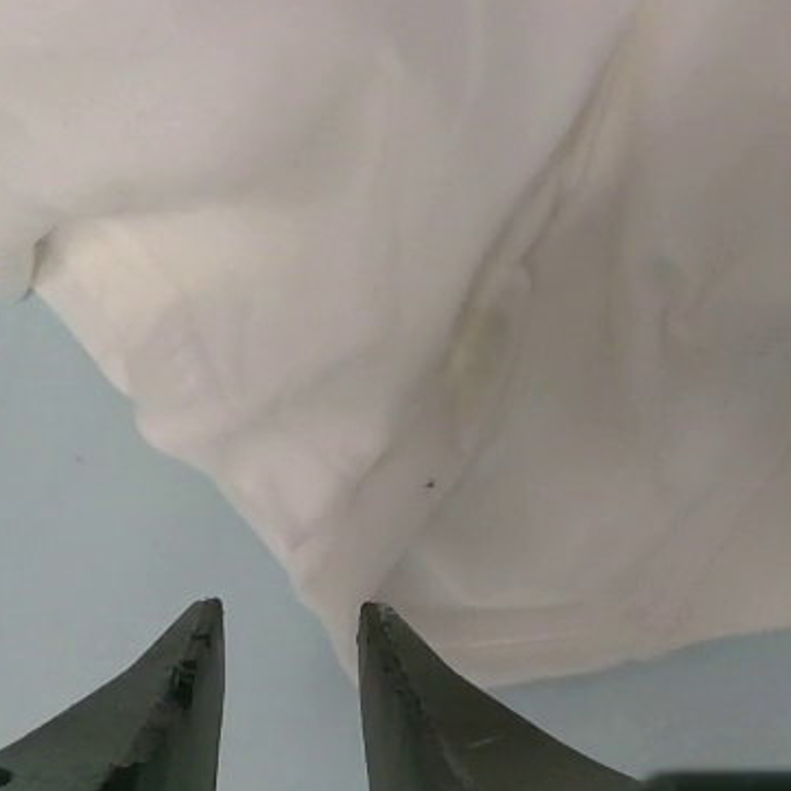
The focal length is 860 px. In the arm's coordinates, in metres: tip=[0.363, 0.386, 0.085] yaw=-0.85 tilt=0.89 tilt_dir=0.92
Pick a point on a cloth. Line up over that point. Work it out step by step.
Cloth: pixel (560, 315)
Where the gripper would land: (349, 587)
Error right in the picture ~ 0.047 m
Error up in the picture ~ 0.061 m
Picture right, in the arm's axes = (cos(yaw), sin(yaw)) = (cos(-0.85), sin(-0.85)) = (0.660, -0.751)
Picture up, in the arm's axes = (-sin(yaw), cos(yaw)) = (0.751, 0.660)
Move = error right * picture right + error up * picture up = 0.047 * (0.660, -0.751) + 0.061 * (0.751, 0.660) = (0.077, 0.005) m
Goal = tip + move = (0.363, 0.386) + (0.077, 0.005) = (0.440, 0.391) m
Distance to move = sqrt(0.077**2 + 0.005**2) = 0.077 m
Lined up to begin with (within 0.02 m)? 0.077 >= 0.02, so no
